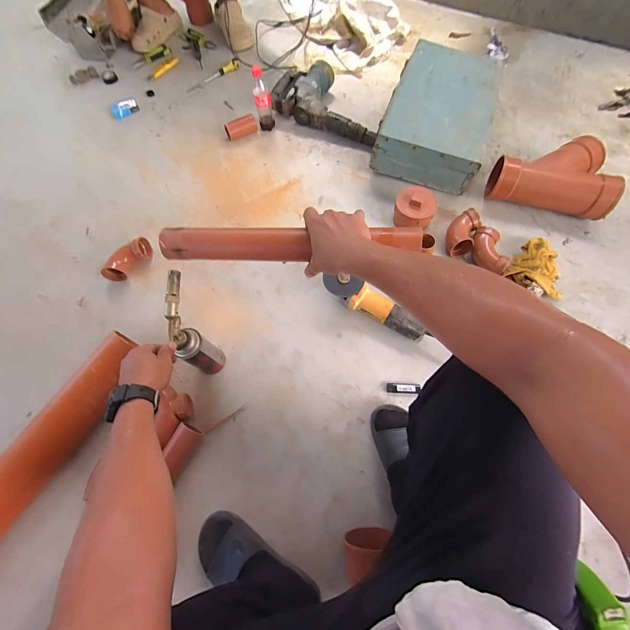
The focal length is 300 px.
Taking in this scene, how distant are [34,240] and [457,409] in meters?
1.173

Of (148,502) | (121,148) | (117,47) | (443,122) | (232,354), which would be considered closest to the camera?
(148,502)

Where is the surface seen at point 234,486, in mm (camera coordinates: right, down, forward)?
(-173, 368, 646)

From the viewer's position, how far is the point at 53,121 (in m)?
1.079

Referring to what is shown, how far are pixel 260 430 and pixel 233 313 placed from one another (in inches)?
12.03

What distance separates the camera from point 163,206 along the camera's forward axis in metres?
0.937

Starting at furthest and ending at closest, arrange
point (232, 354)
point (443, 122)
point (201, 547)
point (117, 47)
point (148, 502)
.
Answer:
1. point (117, 47)
2. point (443, 122)
3. point (232, 354)
4. point (201, 547)
5. point (148, 502)

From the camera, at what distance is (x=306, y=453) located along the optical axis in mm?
662

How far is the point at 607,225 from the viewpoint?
0.814 m

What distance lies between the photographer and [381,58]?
115.5 cm

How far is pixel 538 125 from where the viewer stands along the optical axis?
101.3cm

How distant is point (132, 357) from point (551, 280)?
0.920 m

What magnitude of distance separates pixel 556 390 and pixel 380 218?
2.498ft

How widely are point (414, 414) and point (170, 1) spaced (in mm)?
1732

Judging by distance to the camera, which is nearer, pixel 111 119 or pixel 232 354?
pixel 232 354

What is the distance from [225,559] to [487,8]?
2.180 m

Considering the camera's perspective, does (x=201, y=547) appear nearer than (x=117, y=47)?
Yes

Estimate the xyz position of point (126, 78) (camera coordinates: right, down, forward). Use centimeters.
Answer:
(-72.0, -90.5, 114.8)

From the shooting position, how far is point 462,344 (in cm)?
28.3

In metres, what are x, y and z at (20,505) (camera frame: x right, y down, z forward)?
(-0.616, 0.400, 0.629)

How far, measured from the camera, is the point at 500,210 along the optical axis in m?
0.869

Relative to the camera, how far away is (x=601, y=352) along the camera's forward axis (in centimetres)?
20.5

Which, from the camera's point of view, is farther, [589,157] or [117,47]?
[117,47]
